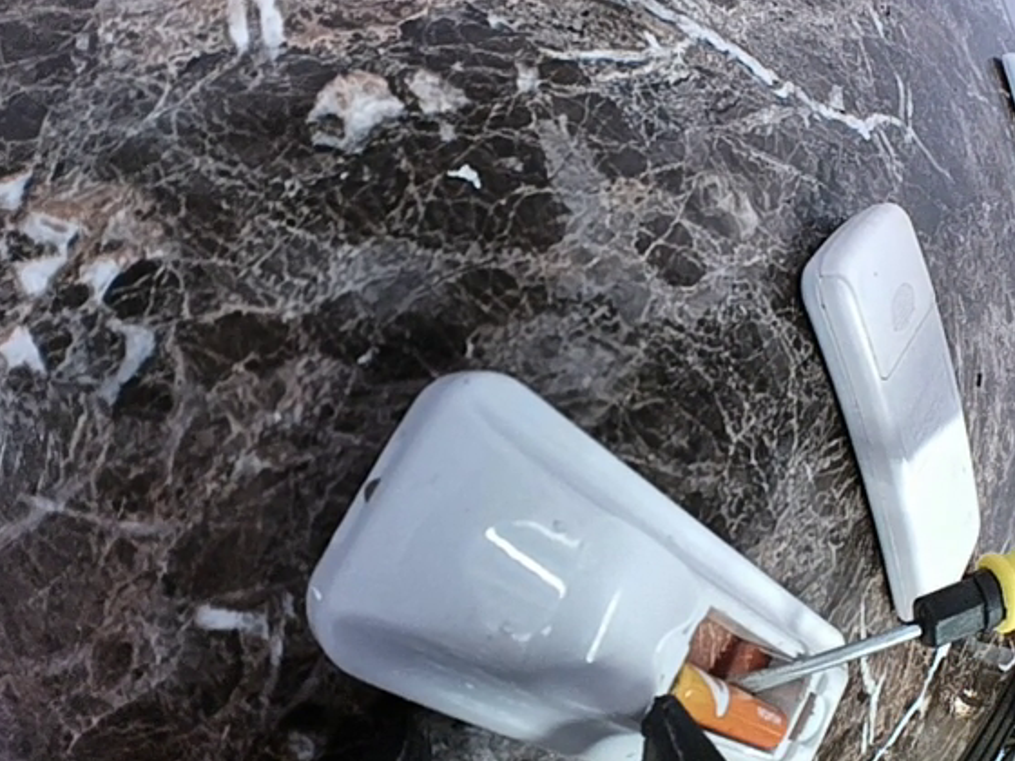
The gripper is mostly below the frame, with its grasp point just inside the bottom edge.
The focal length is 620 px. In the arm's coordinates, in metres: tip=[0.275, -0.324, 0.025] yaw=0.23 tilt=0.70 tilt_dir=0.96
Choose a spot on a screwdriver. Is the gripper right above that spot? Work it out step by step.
Screwdriver: at (1008, 586)
Going straight down, the gripper lands at: (539, 727)
Offset right in the image ≈ 0.090 m
Offset up in the image ≈ 0.012 m
Image right, in the arm's axes = (cos(yaw), sin(yaw)) = (cos(0.23), sin(0.23)) = (0.974, 0.228)
Image up, in the arm's axes = (-sin(yaw), cos(yaw)) = (-0.228, 0.974)
Move = offset right × image right + offset up × image up = 0.090 × (0.974, 0.228) + 0.012 × (-0.228, 0.974) = (0.085, 0.032) m
New position = tip + move = (0.275, -0.324) + (0.085, 0.032) = (0.360, -0.292) m
Distance to move = √(0.085² + 0.032²) = 0.091 m
Lined up (within 0.02 m)? 0.091 ≥ 0.02, so no
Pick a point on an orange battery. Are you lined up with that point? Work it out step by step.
Orange battery: at (715, 703)
Going straight down, the gripper lands at: (539, 727)
Offset right in the image ≈ 0.035 m
Offset up in the image ≈ -0.004 m
Image right, in the arm's axes = (cos(yaw), sin(yaw)) = (cos(0.23), sin(0.23)) = (0.974, 0.228)
Image up, in the arm's axes = (-sin(yaw), cos(yaw)) = (-0.228, 0.974)
Move = offset right × image right + offset up × image up = 0.035 × (0.974, 0.228) + (-0.004) × (-0.228, 0.974) = (0.035, 0.004) m
New position = tip + move = (0.275, -0.324) + (0.035, 0.004) = (0.310, -0.320) m
Distance to move = √(0.035² + 0.004²) = 0.035 m
Lined up (within 0.02 m)? 0.035 ≥ 0.02, so no
